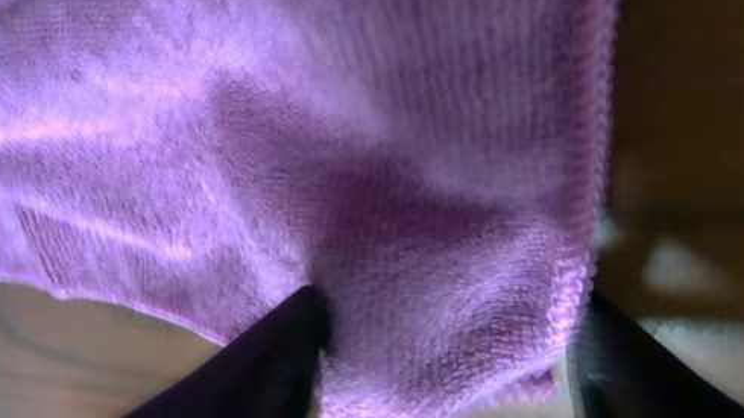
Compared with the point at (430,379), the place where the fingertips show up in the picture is higher.
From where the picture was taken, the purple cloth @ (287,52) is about 8.7 cm away.
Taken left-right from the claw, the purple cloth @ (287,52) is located 2.8 cm to the left.
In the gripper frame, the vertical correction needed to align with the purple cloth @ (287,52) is 4.9 cm up.
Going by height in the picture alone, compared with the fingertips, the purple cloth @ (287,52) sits higher.
